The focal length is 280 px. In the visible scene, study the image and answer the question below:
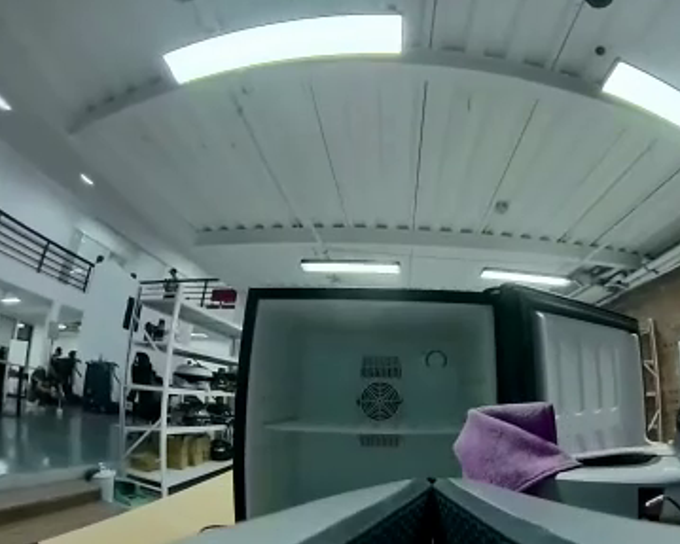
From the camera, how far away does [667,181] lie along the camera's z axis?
58.94 inches

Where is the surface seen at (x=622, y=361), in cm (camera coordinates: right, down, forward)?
(53.1, 14.6, 35.4)

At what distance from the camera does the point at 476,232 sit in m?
3.026

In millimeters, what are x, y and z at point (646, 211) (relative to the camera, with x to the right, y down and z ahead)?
(2942, -845, 1874)

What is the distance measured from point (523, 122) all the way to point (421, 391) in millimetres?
2050

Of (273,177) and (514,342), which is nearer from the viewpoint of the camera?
(514,342)

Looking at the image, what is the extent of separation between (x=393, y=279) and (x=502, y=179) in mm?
2193

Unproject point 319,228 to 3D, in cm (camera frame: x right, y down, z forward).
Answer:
(-23.8, -49.2, 340.6)

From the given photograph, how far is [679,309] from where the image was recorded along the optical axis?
6.020 ft

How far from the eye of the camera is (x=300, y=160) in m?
2.496

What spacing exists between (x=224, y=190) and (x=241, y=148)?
645mm

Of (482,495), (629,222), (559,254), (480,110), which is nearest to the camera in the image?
(482,495)

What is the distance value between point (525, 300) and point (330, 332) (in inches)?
16.06

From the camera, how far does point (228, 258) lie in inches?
156.69

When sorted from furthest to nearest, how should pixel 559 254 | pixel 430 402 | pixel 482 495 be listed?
pixel 559 254 → pixel 430 402 → pixel 482 495

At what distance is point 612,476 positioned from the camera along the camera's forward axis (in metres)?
0.078

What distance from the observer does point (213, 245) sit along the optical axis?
363.7 centimetres

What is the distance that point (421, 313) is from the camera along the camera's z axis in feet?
1.468

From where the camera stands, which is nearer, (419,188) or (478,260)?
(419,188)

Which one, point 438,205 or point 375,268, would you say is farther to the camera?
point 375,268

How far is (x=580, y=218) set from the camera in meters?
2.340

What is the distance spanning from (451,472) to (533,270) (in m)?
3.658

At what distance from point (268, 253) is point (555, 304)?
143.19 inches
